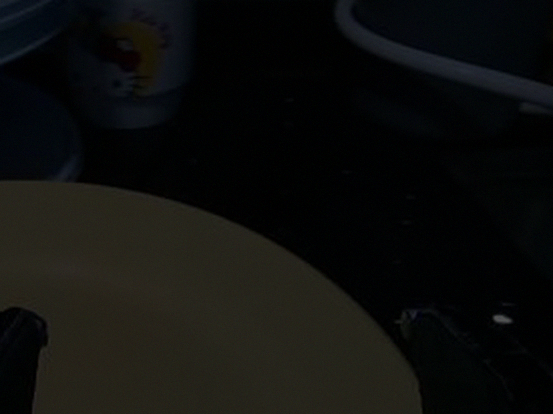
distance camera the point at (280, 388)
Its depth is about 9.3 inches.
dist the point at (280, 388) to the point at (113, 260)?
About 2.9 inches apart.
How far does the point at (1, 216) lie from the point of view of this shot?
Roughly 10.5 inches.
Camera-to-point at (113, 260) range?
Looks like 10.5 inches.
